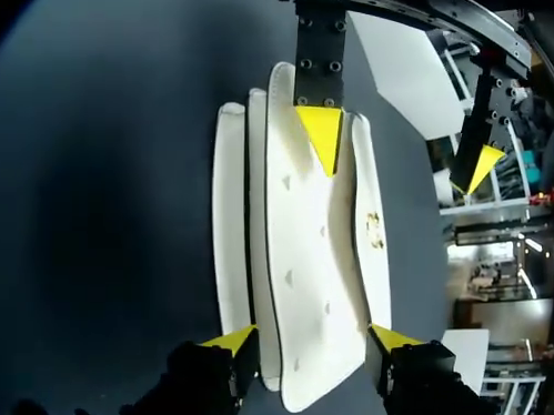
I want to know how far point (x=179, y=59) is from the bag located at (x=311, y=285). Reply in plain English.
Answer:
Straight-line distance, point (x=179, y=59) to the bag located at (x=311, y=285): 7.5 in.
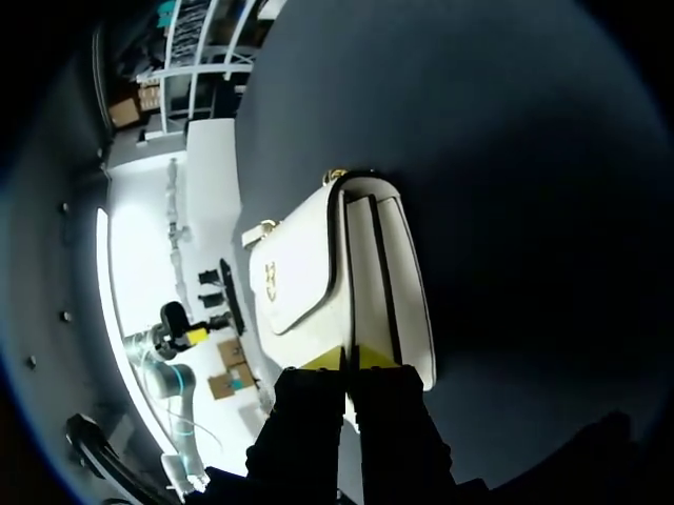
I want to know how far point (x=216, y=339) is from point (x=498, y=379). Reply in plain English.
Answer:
Straight-line distance, point (x=216, y=339) to point (x=498, y=379): 110.4 in.
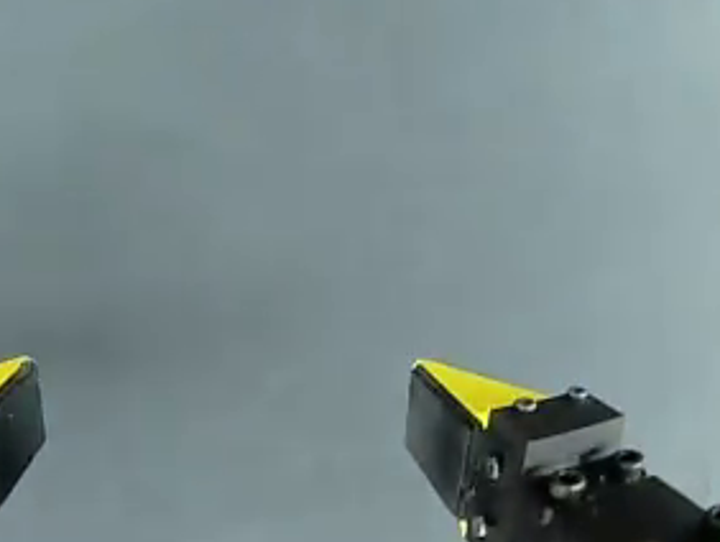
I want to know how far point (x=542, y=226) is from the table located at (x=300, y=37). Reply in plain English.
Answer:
Straight-line distance, point (x=542, y=226) to the table located at (x=300, y=37): 7.2 in.
